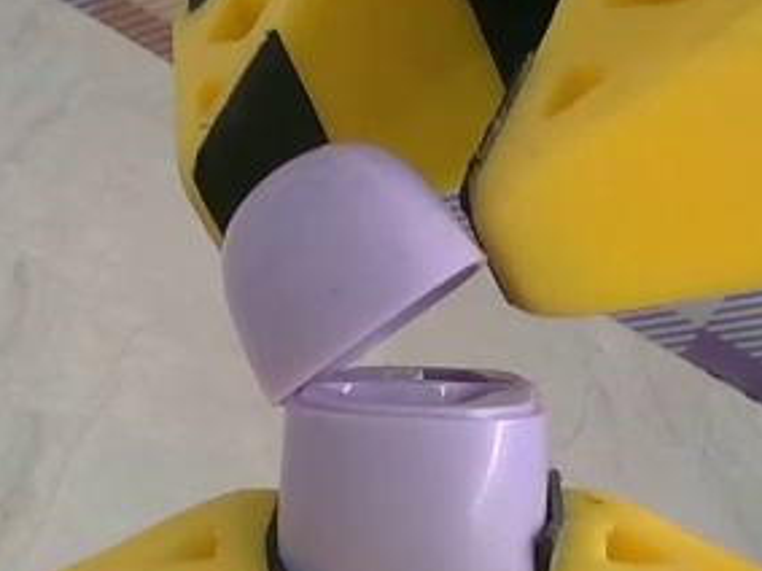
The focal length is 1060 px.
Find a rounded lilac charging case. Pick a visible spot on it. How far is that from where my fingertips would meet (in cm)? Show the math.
Where the fingertips would meet: pixel (416, 562), depth ≈ 9.3 cm
Rounded lilac charging case: pixel (413, 475), depth ≈ 7.0 cm
Forward = object depth - fingertip depth = 7.0 - 9.3 = -2.3 cm
Right of the fingertips ≈ 0.0 cm
Down from the fingertips ≈ -1.4 cm
Distance = √(forward² + right² + down²) = √((-2.3)² + 0.0² + (-1.4)²) = 2.7 cm
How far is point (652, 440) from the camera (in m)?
0.627
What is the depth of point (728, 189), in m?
0.090
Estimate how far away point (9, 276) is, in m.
0.520
